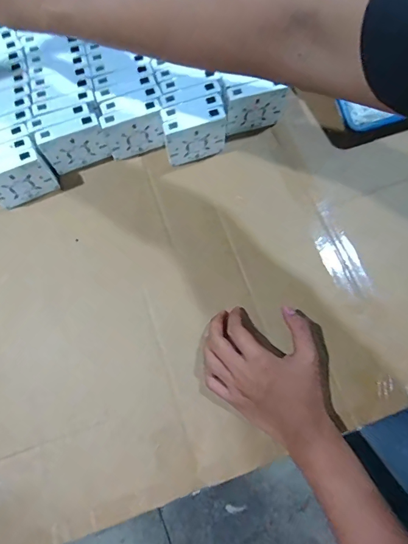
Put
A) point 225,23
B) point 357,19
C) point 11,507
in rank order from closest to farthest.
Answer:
1. point 357,19
2. point 225,23
3. point 11,507

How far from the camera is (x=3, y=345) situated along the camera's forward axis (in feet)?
1.695

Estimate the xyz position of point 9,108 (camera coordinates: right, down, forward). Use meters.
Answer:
(-0.267, -0.225, 0.478)

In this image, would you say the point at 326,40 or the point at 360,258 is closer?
the point at 326,40

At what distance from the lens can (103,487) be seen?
46.3cm

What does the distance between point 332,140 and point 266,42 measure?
312 mm

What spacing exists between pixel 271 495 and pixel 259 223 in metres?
0.893

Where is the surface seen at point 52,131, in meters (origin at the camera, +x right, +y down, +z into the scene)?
(-0.203, -0.189, 0.471)

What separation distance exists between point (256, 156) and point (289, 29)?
0.281 m

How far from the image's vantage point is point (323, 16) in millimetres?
260

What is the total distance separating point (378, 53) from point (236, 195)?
320mm

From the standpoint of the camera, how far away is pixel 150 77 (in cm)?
49.1

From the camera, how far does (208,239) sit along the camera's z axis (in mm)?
533

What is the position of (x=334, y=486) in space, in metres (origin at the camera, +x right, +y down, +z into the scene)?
(0.127, 0.209, 0.401)

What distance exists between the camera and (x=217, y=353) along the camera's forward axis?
0.451 metres

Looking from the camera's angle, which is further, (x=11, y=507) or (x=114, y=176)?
(x=114, y=176)

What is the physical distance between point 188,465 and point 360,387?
0.229m

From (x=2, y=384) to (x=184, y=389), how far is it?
243 millimetres

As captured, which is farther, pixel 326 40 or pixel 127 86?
pixel 127 86

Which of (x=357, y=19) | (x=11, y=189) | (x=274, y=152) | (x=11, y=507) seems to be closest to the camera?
(x=357, y=19)

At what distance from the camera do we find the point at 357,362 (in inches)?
19.69

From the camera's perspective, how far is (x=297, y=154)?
564 mm

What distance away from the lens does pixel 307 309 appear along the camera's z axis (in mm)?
514
